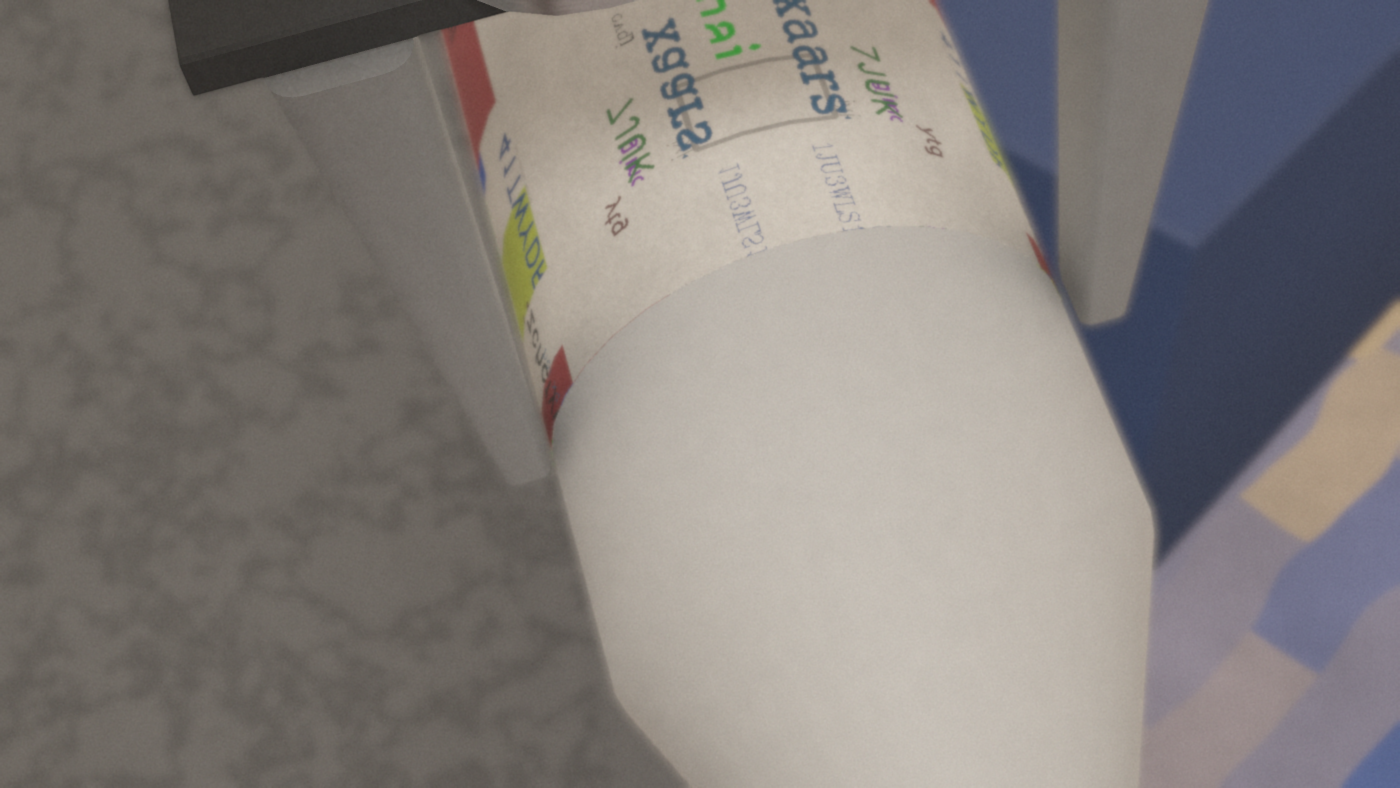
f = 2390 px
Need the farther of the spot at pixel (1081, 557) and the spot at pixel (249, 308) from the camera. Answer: The spot at pixel (249, 308)
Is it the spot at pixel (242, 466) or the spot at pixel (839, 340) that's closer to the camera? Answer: The spot at pixel (839, 340)
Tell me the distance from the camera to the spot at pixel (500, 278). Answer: ~2.05 m
